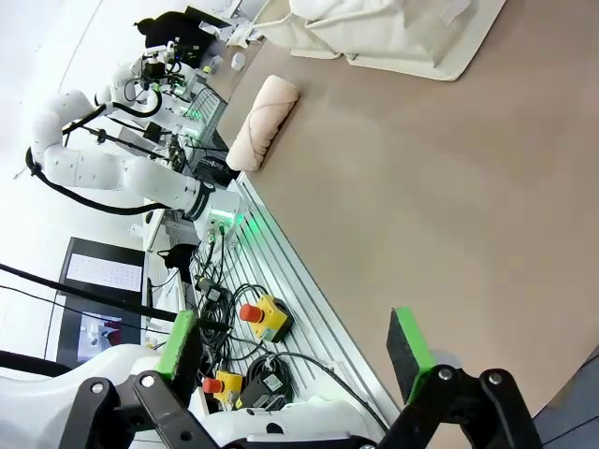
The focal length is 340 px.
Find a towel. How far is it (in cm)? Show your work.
Position in the image: (277, 95)
Opposite edges: (236, 170), (286, 81)
Apparent size = sqrt((286 - 236)^2 + (170 - 81)^2) = 102 px
Physical size ≈ 21.5 cm
Distance = focal length * physical size / apparent size = 340 * 21.5 / 102 = 71.7 cm
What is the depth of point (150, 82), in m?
1.005
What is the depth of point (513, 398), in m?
0.077
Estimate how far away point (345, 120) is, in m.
0.534
